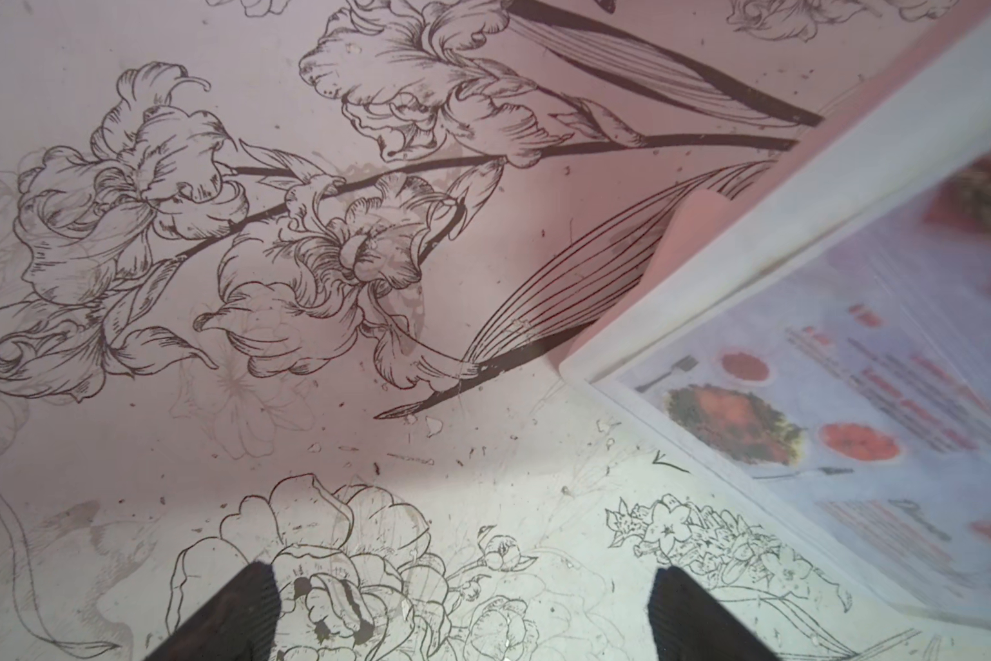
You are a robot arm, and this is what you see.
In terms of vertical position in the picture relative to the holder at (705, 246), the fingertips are further down.
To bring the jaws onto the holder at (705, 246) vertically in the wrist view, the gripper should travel 6.2 cm up.
